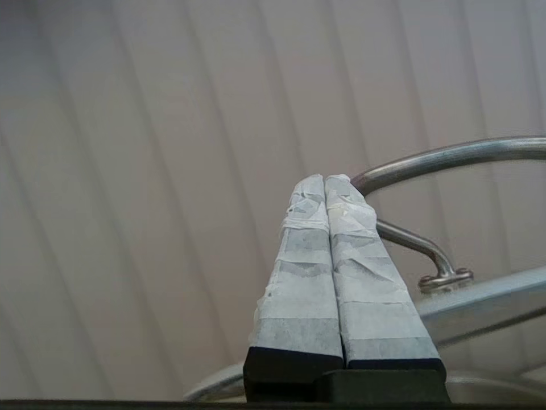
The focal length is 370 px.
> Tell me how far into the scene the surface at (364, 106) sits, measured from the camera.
40.0 cm
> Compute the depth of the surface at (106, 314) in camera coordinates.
42.5 cm
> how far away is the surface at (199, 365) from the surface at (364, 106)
35.7 cm
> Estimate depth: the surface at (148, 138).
39.3 cm
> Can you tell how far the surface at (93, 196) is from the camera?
40.0 cm
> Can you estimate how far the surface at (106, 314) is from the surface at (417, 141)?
40.3 cm
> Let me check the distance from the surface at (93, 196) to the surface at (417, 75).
37.3 cm
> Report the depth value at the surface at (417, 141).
41.0 cm
